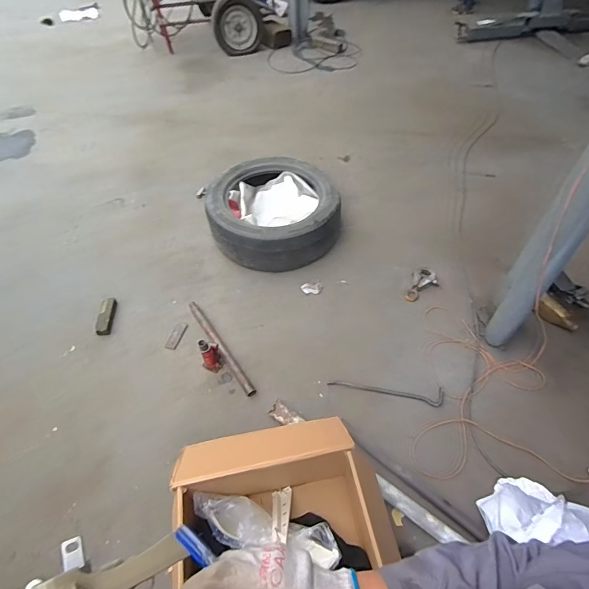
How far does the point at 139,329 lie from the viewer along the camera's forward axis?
179.3cm

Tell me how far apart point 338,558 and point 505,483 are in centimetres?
69.9

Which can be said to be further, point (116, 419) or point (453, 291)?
point (453, 291)

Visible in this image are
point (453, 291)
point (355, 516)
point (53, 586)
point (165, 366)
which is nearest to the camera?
point (53, 586)

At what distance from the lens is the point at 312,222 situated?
187.5 centimetres

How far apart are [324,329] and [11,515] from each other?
1353mm

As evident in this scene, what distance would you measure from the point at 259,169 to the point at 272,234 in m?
0.56

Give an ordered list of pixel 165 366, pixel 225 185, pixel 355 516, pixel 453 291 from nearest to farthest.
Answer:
pixel 355 516 < pixel 165 366 < pixel 453 291 < pixel 225 185

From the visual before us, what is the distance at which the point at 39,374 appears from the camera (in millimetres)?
1689

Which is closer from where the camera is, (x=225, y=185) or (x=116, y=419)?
(x=116, y=419)

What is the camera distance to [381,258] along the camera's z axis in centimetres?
199.7

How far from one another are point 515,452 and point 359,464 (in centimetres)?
70.8

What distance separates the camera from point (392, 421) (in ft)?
4.82

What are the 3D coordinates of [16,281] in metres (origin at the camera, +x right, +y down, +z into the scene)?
(-1.354, -0.058, 1.924)

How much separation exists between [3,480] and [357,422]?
132.3cm

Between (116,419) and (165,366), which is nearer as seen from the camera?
(116,419)

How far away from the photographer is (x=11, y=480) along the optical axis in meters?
1.37

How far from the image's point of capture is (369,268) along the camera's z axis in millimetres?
1954

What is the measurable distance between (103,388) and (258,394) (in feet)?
2.15

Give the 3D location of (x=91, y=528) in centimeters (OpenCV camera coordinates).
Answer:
(-68.5, 79.5, 125.9)

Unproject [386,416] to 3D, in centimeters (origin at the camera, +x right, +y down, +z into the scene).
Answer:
(37.5, 50.1, 147.8)

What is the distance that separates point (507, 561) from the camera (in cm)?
33.6

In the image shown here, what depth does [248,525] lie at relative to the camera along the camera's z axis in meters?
1.12
